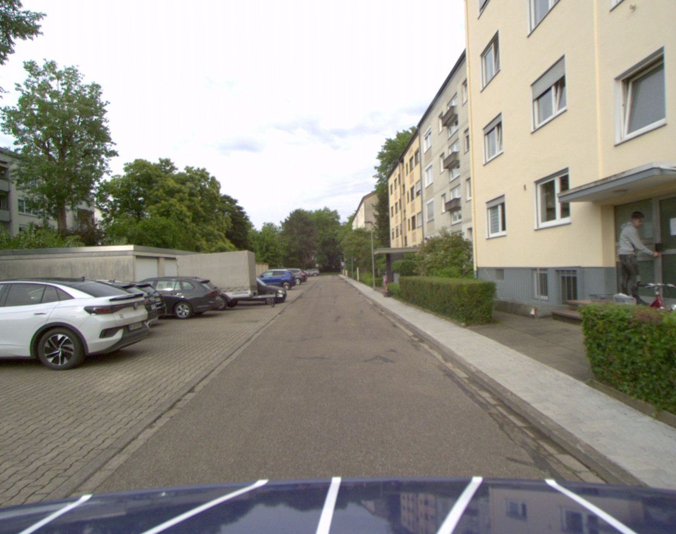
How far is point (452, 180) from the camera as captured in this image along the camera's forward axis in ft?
87.8

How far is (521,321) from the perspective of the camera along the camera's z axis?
1029cm

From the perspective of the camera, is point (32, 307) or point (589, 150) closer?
point (32, 307)

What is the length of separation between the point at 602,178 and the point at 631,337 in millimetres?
6263

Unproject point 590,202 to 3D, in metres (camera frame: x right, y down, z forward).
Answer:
(5.03, -1.27, 8.28)

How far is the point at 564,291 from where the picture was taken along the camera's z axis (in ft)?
35.7

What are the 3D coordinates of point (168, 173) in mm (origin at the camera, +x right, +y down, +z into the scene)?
(-17895, -9820, 44172)

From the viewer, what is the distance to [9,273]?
653 inches

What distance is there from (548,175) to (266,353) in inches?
337

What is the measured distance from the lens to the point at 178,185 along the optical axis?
137 ft

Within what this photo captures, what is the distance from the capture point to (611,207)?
864cm

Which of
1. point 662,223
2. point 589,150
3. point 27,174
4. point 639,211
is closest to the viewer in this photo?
point 662,223

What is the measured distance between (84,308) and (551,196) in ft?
39.3

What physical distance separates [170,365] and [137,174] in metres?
44.5

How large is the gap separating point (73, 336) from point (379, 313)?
10341 millimetres

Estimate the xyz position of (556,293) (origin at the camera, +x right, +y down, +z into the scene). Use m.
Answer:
(5.73, 0.70, 10.91)

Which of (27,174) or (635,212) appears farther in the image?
(27,174)

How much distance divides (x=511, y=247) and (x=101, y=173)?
34.0 m

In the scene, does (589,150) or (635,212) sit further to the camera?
(589,150)

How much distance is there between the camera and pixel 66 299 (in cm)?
725

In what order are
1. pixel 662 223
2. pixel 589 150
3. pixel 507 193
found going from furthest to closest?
1. pixel 507 193
2. pixel 589 150
3. pixel 662 223

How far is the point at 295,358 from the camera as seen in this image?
7.92 m

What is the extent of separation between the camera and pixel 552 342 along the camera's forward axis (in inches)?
300
